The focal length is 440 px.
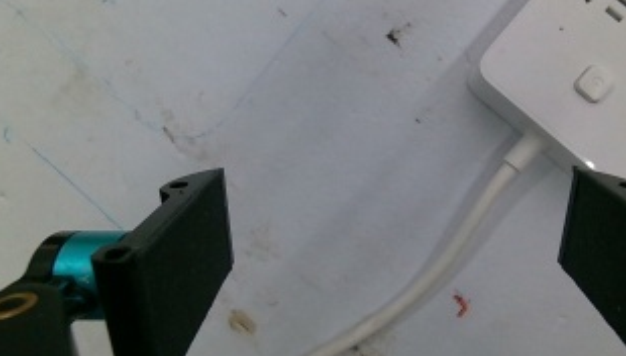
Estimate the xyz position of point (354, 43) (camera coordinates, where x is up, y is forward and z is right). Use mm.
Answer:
(67, 219, 21)

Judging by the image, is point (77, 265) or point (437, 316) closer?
point (77, 265)

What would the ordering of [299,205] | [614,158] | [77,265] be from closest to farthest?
[77,265]
[614,158]
[299,205]

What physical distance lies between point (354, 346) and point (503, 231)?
3.70 inches

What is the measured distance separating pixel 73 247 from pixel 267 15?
0.172m

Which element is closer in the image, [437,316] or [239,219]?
[437,316]

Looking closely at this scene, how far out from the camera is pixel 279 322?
22.6 cm

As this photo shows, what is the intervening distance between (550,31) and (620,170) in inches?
2.54

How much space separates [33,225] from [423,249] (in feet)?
0.693

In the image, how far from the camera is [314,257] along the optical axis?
0.730 feet

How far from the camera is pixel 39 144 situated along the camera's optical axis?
254 millimetres

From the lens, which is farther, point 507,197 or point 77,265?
point 507,197

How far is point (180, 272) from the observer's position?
8.8 cm

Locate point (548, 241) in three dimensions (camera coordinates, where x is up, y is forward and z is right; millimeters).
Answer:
(-31, 199, 113)

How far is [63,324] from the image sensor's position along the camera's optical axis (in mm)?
64

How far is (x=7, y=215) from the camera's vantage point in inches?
10.16

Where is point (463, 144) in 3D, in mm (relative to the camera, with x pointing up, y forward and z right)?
(16, 207, 73)

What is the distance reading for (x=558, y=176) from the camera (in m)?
0.198

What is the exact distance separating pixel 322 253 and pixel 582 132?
131 millimetres

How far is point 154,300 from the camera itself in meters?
0.077

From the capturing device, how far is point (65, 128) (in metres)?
0.250

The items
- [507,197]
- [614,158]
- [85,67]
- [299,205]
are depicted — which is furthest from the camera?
[85,67]

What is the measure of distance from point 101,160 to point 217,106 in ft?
0.230
